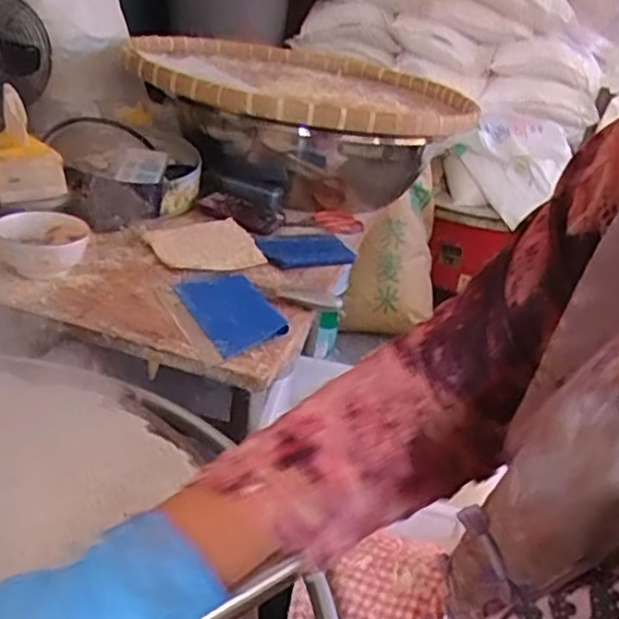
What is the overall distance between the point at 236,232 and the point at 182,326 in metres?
0.29

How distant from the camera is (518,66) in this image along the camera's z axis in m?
1.96

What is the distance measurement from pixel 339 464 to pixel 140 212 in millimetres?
819

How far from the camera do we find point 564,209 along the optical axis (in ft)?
0.96

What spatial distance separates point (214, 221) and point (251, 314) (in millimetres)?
295

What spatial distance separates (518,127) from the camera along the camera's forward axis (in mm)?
1939

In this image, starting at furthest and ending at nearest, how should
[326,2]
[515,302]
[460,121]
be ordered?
[326,2]
[460,121]
[515,302]

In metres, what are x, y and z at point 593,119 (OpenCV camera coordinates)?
(0.848, -0.567, 2.022)

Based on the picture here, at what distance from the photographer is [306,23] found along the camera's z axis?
1923 mm

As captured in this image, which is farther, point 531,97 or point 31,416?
point 531,97

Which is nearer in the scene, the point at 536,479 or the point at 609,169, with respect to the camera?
the point at 536,479

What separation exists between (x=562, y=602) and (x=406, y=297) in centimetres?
182.3

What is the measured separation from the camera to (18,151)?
1.00 m

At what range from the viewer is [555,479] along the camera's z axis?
0.743 feet

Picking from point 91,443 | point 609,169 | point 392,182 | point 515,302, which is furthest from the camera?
point 392,182

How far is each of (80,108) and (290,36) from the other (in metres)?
0.89

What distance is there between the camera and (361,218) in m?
1.25

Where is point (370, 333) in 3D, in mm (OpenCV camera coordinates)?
(179, 68, 1966)

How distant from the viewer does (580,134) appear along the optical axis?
2.04 metres

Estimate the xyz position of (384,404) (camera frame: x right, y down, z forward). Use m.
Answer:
(0.041, 0.052, 0.371)

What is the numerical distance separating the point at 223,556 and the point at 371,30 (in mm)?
1831

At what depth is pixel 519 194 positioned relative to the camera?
1.98 m
